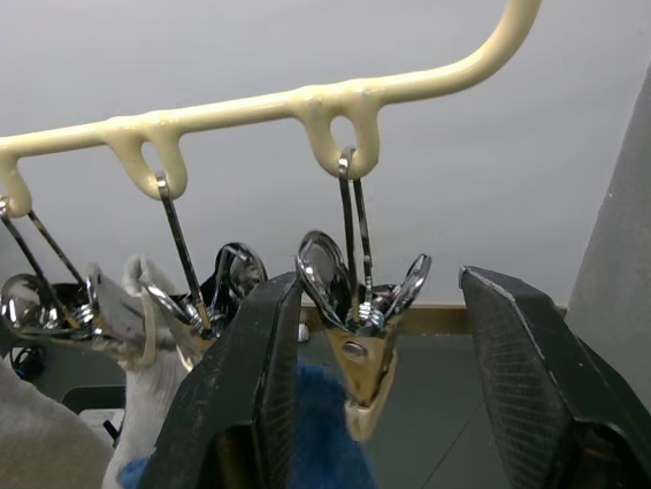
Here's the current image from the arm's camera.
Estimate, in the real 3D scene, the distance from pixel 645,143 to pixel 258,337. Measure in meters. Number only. 0.845
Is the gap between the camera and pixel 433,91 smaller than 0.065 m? No.
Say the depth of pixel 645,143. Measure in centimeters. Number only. 70.6
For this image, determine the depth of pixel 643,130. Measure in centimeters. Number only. 70.5
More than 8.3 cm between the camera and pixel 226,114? Yes.
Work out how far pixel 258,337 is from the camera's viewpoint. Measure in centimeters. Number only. 7.6
